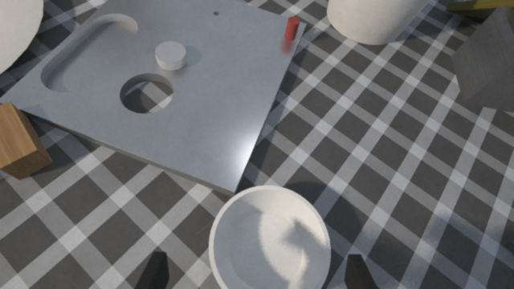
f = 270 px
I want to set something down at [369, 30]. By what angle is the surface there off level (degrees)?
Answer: 82 deg
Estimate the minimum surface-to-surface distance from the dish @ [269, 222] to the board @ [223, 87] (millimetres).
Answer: 11 millimeters
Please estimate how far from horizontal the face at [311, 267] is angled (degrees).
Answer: 65 deg
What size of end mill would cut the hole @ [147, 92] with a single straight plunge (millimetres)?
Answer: 45 millimeters
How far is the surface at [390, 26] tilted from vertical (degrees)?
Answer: 8 deg
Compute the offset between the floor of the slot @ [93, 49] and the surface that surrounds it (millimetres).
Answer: 9 millimeters
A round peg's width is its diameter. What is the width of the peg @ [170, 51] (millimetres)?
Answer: 28 millimeters
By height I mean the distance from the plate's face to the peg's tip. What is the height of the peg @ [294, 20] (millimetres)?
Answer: 20 millimeters
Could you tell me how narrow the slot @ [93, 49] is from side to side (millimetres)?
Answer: 47 millimeters
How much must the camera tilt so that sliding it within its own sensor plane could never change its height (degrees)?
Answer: 29 deg
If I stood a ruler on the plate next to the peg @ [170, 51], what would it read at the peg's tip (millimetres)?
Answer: 10 millimeters
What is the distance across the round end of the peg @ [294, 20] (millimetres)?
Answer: 12 millimeters
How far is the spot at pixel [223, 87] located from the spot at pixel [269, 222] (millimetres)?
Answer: 127 millimeters
